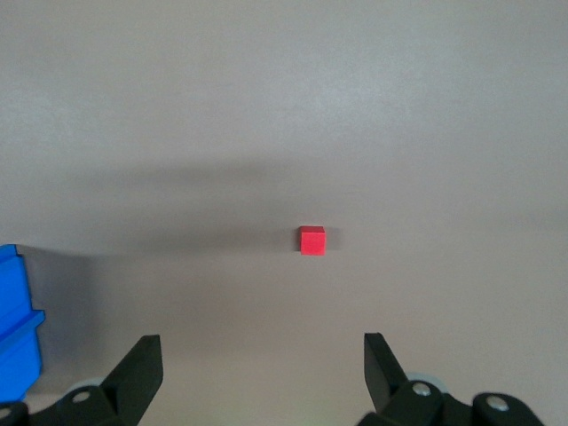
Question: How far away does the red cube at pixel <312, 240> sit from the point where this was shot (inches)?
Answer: 19.9 in

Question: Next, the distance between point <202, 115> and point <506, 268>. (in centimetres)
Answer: 53.2 cm

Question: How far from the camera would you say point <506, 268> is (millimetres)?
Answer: 552 mm

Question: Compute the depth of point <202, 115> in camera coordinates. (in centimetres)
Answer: 49.3 cm

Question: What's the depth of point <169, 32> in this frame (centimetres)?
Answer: 46.5 cm

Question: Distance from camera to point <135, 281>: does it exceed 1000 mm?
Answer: No

